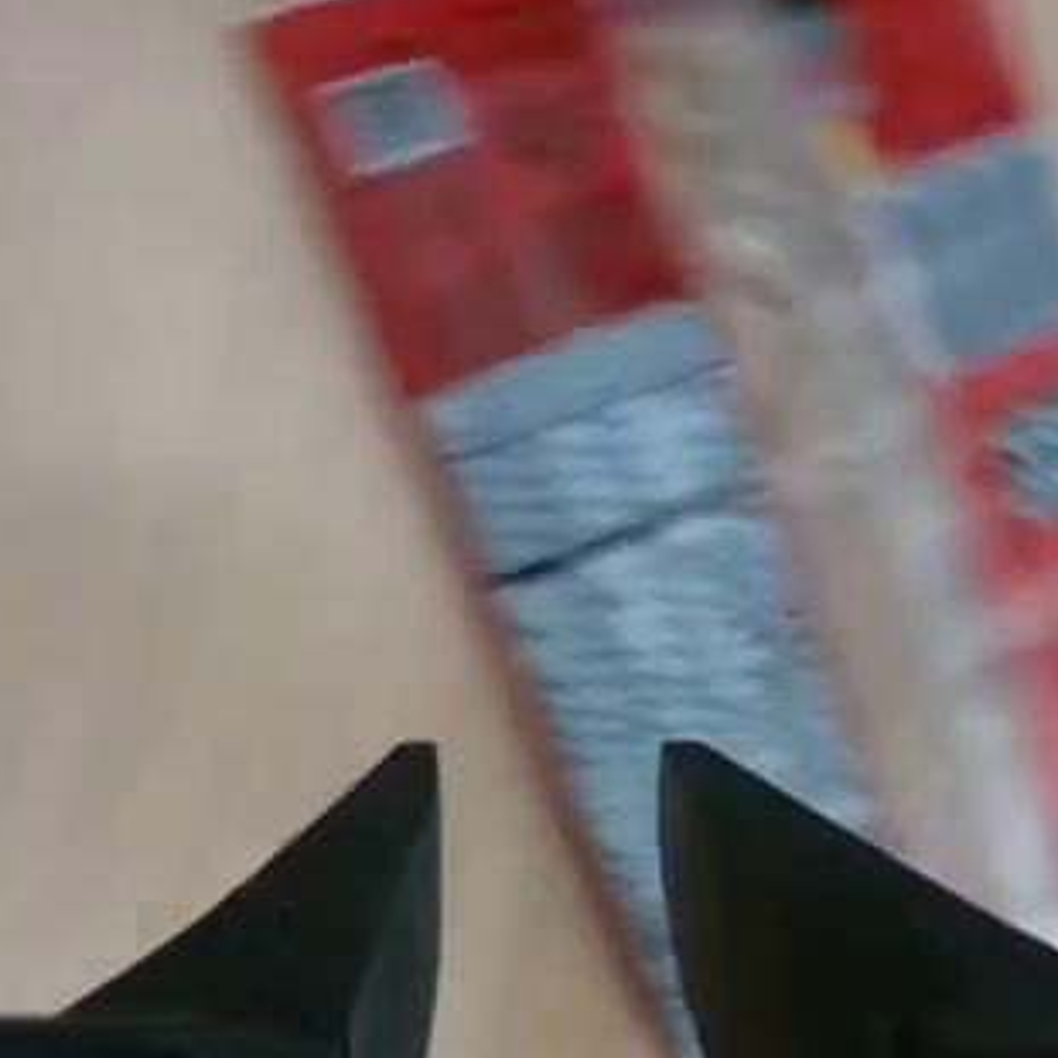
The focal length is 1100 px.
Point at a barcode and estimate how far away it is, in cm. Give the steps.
Pixel: (390, 107)
Edge pixels: (338, 134), (451, 96)
Apparent span = √((451 − 338)² + (134 − 96)²) = 119 px
Real span ≈ 1.6 cm
Depth = focal length × real span ÷ apparent span = 1100 × 1.6 ÷ 119 = 14.8 cm
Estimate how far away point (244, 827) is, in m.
0.138
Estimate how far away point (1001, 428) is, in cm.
17.1
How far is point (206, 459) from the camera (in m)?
0.135
